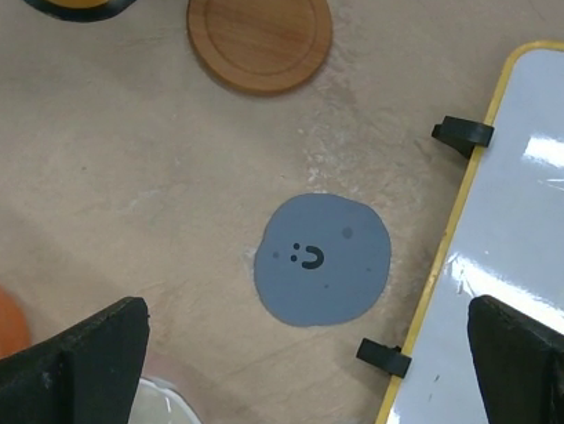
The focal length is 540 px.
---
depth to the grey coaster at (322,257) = 337 millimeters
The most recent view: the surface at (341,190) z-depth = 346 millimeters
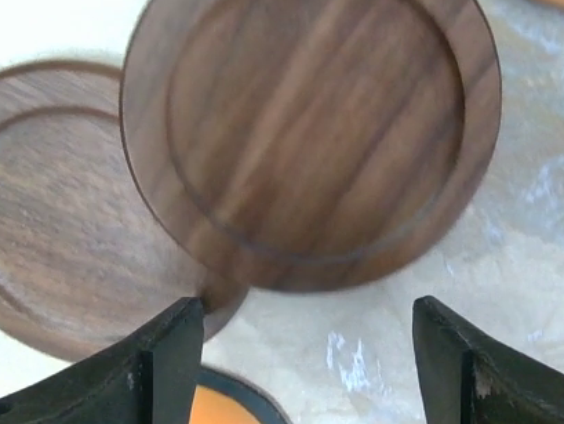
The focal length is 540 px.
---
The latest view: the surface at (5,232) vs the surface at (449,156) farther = the surface at (5,232)
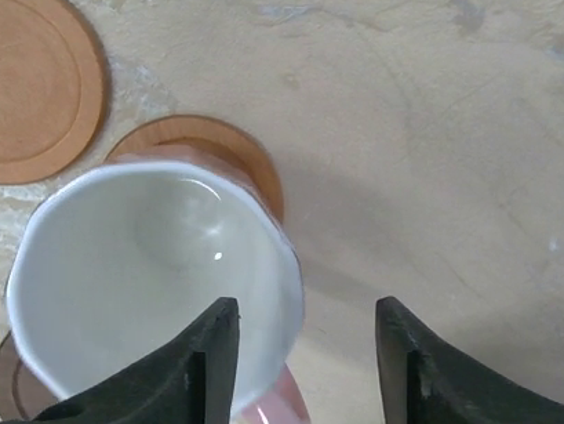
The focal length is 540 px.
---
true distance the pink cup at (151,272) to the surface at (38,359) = 102 millimeters
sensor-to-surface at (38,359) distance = 154 millimeters
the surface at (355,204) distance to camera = 280 millimeters
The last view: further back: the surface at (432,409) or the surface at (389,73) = the surface at (389,73)
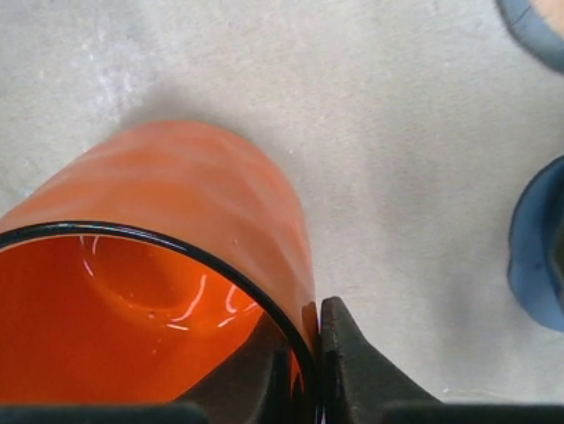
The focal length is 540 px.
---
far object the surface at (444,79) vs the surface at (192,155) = the surface at (444,79)
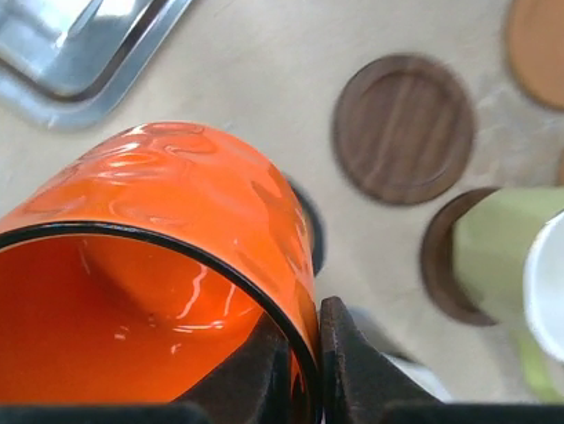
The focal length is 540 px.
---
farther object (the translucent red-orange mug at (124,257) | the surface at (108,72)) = the surface at (108,72)
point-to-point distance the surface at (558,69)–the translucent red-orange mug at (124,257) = 293 millimeters
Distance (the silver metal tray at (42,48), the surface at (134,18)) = 53 millimeters
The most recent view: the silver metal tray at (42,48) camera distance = 312 millimeters
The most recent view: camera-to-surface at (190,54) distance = 320 millimeters
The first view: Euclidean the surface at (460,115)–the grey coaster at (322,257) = 138 millimeters
